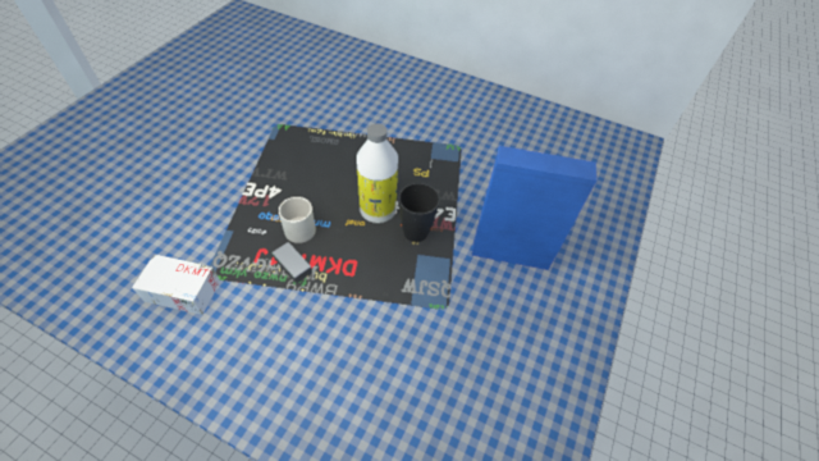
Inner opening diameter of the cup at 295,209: 5.0cm
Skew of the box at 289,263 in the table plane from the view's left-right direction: 47 degrees
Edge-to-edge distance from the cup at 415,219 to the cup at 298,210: 14.5cm
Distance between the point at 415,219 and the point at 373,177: 9.5cm
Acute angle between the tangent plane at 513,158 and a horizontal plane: 1 degree
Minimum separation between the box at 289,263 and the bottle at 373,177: 13.8cm
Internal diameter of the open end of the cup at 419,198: 6.3cm
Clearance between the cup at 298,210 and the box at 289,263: 1.5cm
